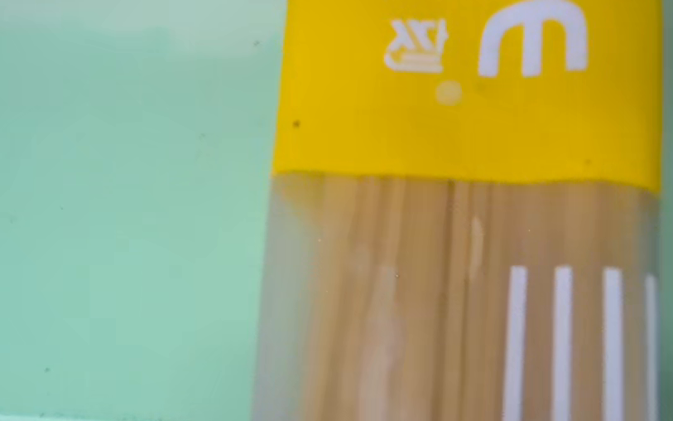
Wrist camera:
The camera sees the spot at pixel column 88, row 350 at a depth of 141 millimetres.
The scene depth at the spot at pixel column 68, row 156 is 169 millimetres.
The scene depth at the yellow-ended pasta bag @ column 465, row 26 is 78 millimetres.
Relative to the camera, the spot at pixel column 96, row 239 sits at a depth of 154 millimetres.
The z-distance from the camera to the spot at pixel column 450, row 171 is 72 millimetres.
The distance separating the spot at pixel column 106, row 107 and the yellow-ended pasta bag @ column 465, row 26 is roughly 127 millimetres.
In this image, the depth of the spot at pixel column 194, row 341 is roughly 135 millimetres.
In camera coordinates, the spot at pixel column 106, row 107 has a depth of 174 millimetres.
